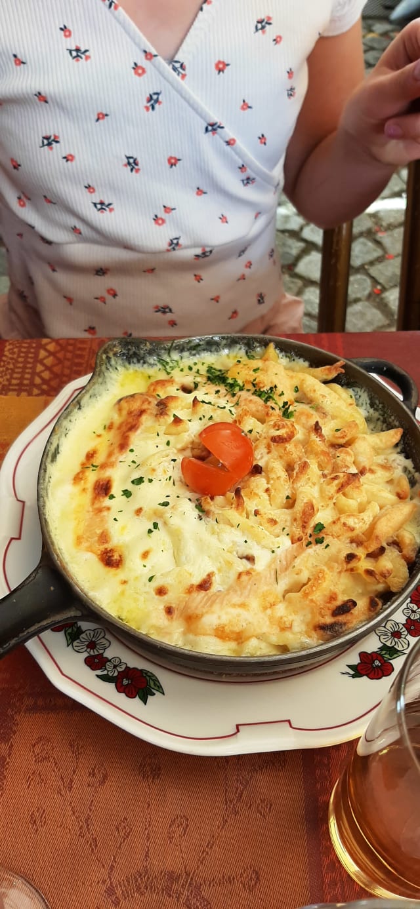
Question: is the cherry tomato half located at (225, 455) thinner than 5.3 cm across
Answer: Yes

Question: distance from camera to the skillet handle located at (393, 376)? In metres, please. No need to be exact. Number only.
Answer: 0.44

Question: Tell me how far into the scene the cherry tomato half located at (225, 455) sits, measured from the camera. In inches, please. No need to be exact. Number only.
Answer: 15

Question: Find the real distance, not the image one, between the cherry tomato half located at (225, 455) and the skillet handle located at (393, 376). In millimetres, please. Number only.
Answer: 102

